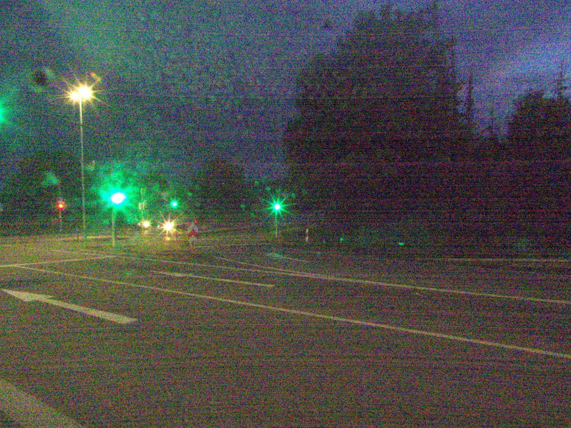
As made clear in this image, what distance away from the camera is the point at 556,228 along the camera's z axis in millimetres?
13970

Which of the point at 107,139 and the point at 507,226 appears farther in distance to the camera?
the point at 107,139

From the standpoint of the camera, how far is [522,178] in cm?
1527

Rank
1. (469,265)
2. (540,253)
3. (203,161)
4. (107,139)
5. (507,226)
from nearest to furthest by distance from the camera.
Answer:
(469,265), (540,253), (507,226), (107,139), (203,161)

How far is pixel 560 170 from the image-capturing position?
1486 centimetres

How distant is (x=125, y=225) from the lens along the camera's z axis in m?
44.3

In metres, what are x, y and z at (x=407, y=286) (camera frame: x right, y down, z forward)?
(2.97, 1.69, 8.32)

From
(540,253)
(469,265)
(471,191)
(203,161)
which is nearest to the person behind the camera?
(469,265)

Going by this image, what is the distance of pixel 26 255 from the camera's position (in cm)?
1553

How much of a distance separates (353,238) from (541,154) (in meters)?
10.9

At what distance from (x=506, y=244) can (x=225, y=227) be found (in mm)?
33588

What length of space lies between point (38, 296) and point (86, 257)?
8.00 m

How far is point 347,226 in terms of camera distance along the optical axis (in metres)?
22.9

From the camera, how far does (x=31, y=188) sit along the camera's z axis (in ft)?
171

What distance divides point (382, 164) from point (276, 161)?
7544 mm

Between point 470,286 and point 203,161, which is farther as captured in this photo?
point 203,161

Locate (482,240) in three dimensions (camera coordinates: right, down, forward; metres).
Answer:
(9.05, 1.16, 15.59)

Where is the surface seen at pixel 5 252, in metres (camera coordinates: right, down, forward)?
(-12.82, 1.72, 16.84)

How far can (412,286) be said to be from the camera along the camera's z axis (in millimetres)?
8284

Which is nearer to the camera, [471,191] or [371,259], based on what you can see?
[371,259]

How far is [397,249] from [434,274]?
7688 mm

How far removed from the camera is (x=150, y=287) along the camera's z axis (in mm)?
8146

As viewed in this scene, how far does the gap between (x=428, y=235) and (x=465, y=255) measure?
2656 millimetres
